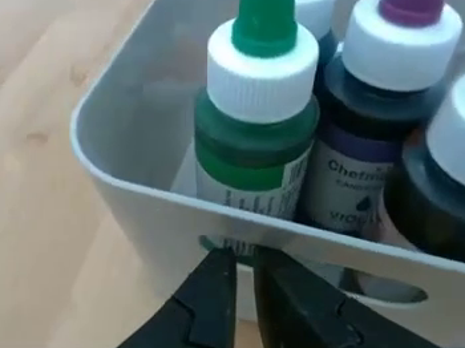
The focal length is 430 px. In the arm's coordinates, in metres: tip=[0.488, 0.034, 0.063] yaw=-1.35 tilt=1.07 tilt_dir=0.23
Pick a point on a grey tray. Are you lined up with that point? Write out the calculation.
Grey tray: pixel (169, 225)
Spot straight below the gripper: (240, 256)
Error right in the image ≈ -0.017 m
Error up in the image ≈ 0.005 m
Image right, in the arm's axes = (cos(yaw), sin(yaw)) = (cos(-1.35), sin(-1.35)) = (0.219, -0.976)
Image up, in the arm's axes = (-sin(yaw), cos(yaw)) = (0.976, 0.219)
Move = error right × image right + error up × image up = -0.017 × (0.219, -0.976) + 0.005 × (0.976, 0.219) = (0.001, 0.018) m
New position = tip + move = (0.488, 0.034) + (0.001, 0.018) = (0.489, 0.052) m
Length of the move = √(0.001² + 0.018²) = 0.018 m
Lined up (within 0.02 m)? 0.018 < 0.02, so yes
